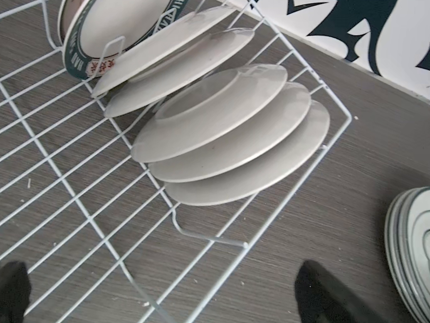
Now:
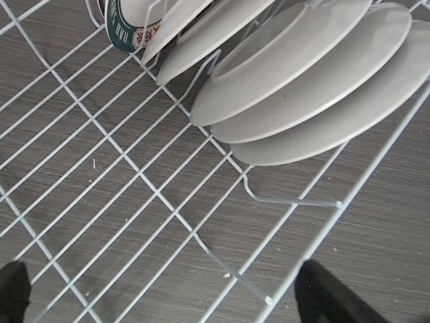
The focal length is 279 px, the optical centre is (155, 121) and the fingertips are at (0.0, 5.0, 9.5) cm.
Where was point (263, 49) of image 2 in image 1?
[202, 103]
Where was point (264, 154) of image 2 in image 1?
[191, 195]
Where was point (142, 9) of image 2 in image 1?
[100, 43]
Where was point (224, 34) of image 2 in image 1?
[174, 85]
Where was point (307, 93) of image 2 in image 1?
[231, 148]
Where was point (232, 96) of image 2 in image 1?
[171, 139]
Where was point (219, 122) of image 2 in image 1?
[157, 162]
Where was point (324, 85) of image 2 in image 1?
[246, 143]
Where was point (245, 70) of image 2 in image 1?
[186, 119]
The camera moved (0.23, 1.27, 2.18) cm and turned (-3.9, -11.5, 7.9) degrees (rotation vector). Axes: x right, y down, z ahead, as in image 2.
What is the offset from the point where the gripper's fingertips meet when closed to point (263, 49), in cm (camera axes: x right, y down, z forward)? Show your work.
Same point in image 1: (202, 103)
Lens distortion: small, but non-square pixels can throw off triangulation
Estimated depth ≈ 21.9 cm
Right of the camera ≈ 8.4 cm
Down from the camera ≈ -5.3 cm
Offset = (right, down, depth) − fingertips = (8.4, -5.3, 21.9) − (0.0, 5.0, 9.5) = (8.4, -10.3, 12.4) cm
Is that point where the fingertips would close? no
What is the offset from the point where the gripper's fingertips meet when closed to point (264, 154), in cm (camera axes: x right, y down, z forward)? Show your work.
Same point in image 1: (191, 195)
Lens distortion: small, but non-square pixels can throw off triangulation
Estimated depth ≈ 20.1 cm
Right of the camera ≈ 7.8 cm
Down from the camera ≈ 2.2 cm
Offset = (right, down, depth) − fingertips = (7.8, 2.2, 20.1) − (0.0, 5.0, 9.5) = (7.8, -2.8, 10.6) cm
Is that point where the fingertips would close? no
